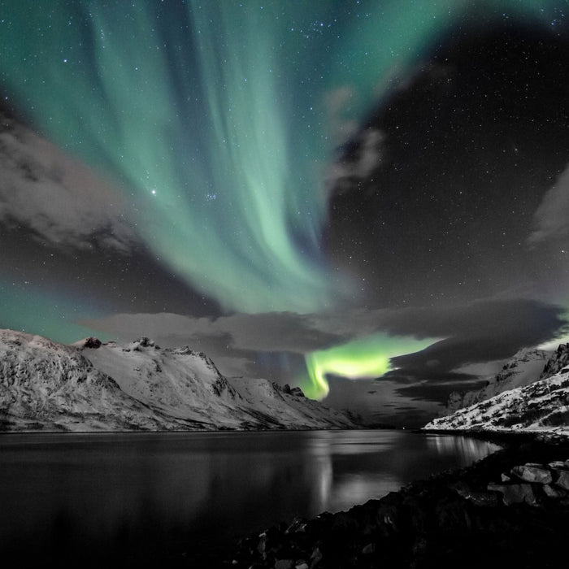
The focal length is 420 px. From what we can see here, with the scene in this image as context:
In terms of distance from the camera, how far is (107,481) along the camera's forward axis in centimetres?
4719

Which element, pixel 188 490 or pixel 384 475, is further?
pixel 384 475

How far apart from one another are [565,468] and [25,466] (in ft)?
229

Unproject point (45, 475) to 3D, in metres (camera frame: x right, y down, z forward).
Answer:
(-29.68, 23.82, 52.66)

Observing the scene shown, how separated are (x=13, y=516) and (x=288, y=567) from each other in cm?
2403

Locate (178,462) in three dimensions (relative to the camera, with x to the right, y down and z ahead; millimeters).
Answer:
(-18610, 31158, 74250)

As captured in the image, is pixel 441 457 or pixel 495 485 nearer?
pixel 495 485

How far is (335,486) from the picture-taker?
143 ft

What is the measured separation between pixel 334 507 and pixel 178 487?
18.6 m

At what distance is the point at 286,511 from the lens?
98.5ft

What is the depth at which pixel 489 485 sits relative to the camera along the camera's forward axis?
23031 millimetres

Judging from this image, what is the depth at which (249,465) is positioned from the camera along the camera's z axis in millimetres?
68062

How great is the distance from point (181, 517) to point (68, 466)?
46.6 meters

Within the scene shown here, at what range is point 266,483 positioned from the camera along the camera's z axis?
150ft

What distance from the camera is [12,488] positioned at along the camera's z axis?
42.2 meters

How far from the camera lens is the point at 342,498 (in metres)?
36.1

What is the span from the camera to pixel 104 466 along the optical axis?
6569 centimetres

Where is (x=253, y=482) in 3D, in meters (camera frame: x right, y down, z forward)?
(-3.45, 21.79, 46.59)

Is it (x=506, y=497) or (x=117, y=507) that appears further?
(x=117, y=507)

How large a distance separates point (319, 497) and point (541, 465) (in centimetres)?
1837

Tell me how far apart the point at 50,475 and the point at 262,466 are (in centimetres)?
2874

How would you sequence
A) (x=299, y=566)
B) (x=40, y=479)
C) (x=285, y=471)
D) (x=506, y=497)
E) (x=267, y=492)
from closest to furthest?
(x=299, y=566) < (x=506, y=497) < (x=267, y=492) < (x=40, y=479) < (x=285, y=471)

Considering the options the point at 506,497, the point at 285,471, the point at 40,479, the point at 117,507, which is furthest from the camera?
the point at 285,471
